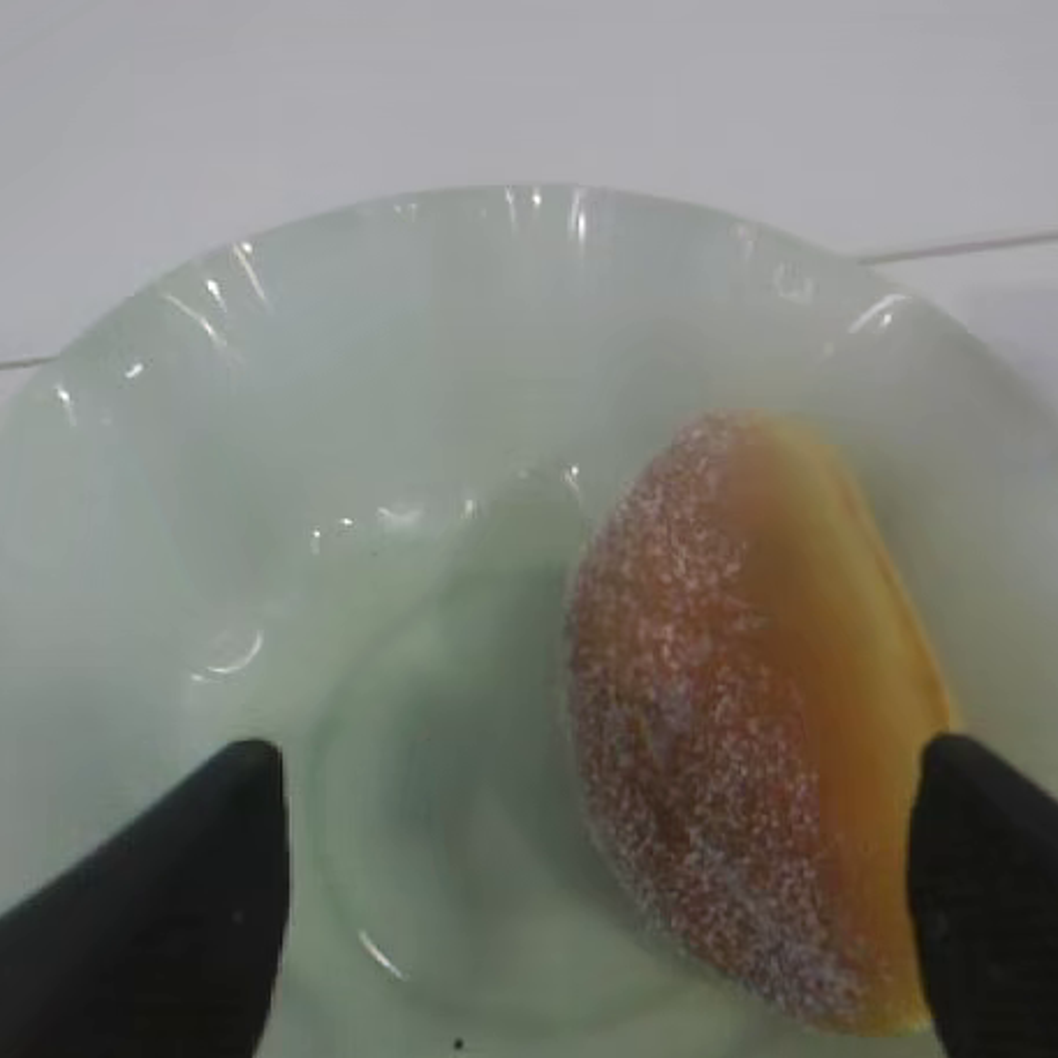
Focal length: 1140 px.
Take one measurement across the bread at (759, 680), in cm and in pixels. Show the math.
Physical span: about 9.6 cm
Opposite edges: (732, 977), (783, 422)
Span in the image = sqrt((783 - 732)^2 + (977 - 422)^2) = 557 px
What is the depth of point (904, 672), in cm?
17.8
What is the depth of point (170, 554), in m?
0.216
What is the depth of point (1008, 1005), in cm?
9.7
